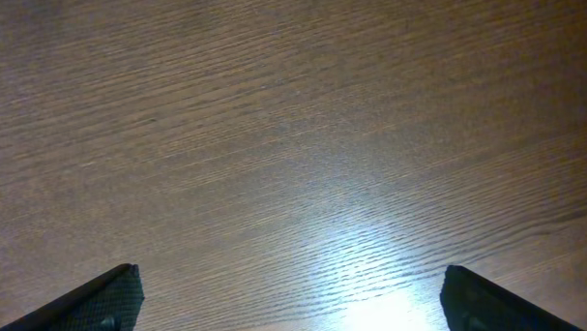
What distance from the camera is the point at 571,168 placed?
26.6 cm

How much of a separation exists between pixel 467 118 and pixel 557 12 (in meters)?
0.099

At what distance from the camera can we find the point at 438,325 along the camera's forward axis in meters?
0.278

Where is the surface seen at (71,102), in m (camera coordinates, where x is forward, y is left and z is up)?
(0.188, 0.136, 0.039)

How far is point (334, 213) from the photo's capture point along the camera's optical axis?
0.773 feet

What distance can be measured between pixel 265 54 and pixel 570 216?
0.295m

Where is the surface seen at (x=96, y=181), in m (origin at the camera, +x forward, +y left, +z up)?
(0.201, 0.129, -0.010)

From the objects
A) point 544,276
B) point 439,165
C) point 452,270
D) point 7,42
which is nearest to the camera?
point 452,270

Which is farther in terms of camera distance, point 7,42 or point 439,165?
point 439,165

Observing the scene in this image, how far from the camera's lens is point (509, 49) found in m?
0.231

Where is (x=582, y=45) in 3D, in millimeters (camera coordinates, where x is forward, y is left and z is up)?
(242, -221, 91)

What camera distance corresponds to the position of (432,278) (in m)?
0.265

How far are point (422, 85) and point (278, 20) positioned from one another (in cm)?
11.1

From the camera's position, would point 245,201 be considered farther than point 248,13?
Yes

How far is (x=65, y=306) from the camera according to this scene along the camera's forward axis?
0.066 metres

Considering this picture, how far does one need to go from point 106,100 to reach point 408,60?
20.1 centimetres

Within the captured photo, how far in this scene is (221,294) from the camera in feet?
0.769

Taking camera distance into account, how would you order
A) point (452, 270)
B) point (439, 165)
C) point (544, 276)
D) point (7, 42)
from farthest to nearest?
point (544, 276) → point (439, 165) → point (7, 42) → point (452, 270)

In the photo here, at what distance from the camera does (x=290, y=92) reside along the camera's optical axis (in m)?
0.210

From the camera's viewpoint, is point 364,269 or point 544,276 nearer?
point 364,269

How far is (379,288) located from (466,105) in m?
0.159

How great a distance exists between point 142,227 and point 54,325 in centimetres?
16.2

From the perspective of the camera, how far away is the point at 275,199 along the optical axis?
0.739 ft
